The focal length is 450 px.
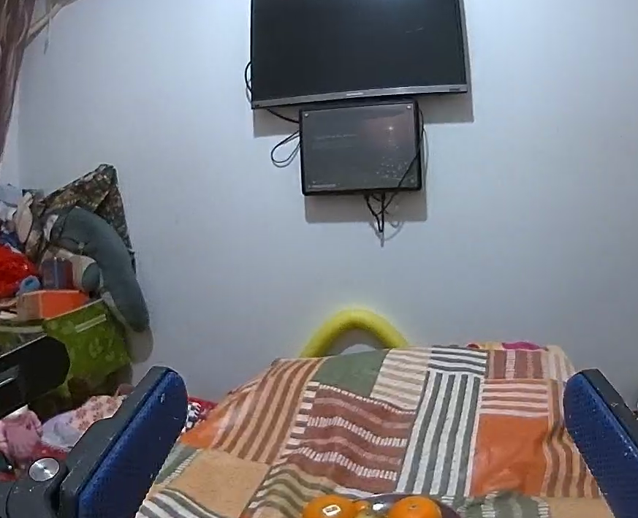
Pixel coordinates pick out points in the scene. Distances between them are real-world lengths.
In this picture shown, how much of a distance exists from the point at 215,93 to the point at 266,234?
56.2cm

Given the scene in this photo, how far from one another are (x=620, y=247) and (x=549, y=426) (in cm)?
101.8

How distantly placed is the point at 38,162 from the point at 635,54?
256.4cm

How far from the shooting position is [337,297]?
157.7cm

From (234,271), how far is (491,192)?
95.2 centimetres

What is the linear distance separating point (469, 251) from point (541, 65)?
0.690 meters

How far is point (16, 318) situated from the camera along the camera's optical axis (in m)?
1.399

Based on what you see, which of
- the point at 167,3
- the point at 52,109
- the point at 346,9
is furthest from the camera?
the point at 52,109

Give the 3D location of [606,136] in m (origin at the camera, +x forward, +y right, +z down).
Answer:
(1.258, 0.957, -0.413)

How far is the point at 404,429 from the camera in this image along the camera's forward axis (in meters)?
0.678

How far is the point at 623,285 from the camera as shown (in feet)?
4.313

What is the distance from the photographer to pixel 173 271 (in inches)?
67.81

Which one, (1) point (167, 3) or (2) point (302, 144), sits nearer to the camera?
(2) point (302, 144)

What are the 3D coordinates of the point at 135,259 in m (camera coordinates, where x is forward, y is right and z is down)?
(1.760, -0.760, 0.003)

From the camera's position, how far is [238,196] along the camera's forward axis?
160.9 centimetres

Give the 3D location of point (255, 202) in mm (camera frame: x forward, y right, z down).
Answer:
(1598, -229, -199)

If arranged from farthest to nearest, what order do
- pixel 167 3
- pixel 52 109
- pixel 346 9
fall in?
pixel 52 109 → pixel 167 3 → pixel 346 9

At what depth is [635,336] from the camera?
4.354 feet

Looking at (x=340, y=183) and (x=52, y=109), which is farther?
(x=52, y=109)

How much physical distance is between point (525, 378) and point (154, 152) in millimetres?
1525

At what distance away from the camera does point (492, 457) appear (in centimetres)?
57.1

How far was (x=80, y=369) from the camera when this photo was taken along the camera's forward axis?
1467 millimetres

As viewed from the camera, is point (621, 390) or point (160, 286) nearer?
point (621, 390)
